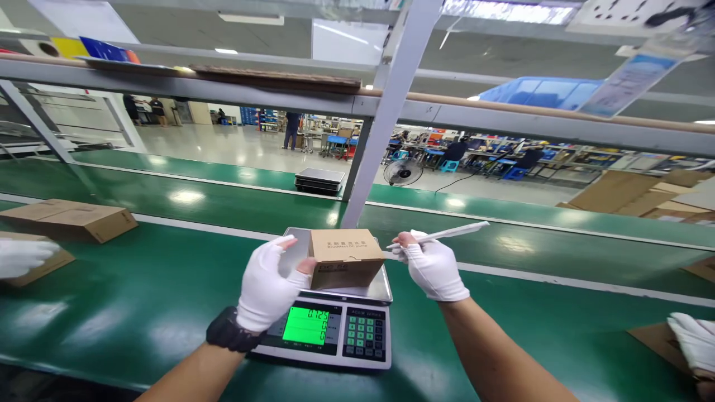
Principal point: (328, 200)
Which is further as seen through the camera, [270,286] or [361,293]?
[361,293]

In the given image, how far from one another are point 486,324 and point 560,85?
547mm

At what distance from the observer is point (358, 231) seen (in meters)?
0.364

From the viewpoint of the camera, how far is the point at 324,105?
0.362 meters

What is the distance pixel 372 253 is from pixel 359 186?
0.204 m

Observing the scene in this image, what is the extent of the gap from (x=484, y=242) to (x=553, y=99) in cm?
70.0

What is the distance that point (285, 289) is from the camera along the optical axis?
224 mm

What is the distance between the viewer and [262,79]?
1.128ft

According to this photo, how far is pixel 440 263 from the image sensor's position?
0.780 ft

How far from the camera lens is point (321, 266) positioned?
0.285 meters

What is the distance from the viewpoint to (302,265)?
23.9 centimetres

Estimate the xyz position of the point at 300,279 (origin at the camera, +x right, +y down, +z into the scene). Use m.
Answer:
(-0.037, 0.140, 0.233)

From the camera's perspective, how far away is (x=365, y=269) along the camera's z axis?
0.308m

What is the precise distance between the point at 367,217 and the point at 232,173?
5970 millimetres

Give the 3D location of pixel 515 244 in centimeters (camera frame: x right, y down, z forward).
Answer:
(84.2, 26.3, 78.4)

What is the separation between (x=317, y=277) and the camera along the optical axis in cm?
31.0

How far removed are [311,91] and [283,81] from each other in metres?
0.059

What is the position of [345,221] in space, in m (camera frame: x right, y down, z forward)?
(0.051, 0.080, 0.496)

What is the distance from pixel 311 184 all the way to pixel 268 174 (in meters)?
6.513
